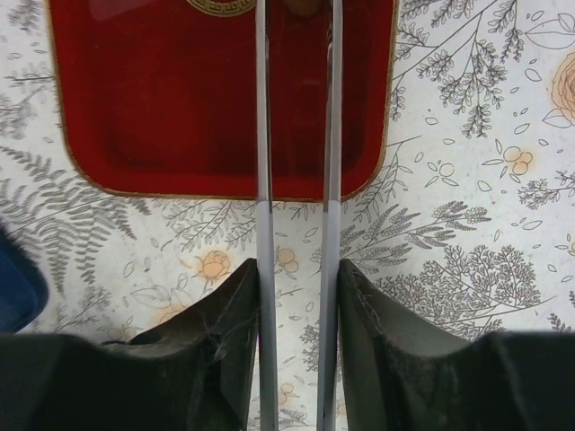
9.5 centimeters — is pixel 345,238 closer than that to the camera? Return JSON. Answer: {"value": false}
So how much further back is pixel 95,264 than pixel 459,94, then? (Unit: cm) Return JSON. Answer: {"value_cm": 4.3}
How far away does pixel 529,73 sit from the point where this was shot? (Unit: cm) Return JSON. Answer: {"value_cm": 20.0}
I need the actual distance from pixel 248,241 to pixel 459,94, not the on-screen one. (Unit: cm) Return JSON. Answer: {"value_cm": 14.5}
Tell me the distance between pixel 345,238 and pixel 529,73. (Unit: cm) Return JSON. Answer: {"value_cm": 13.3}
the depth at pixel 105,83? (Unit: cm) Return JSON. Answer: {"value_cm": 21.6}
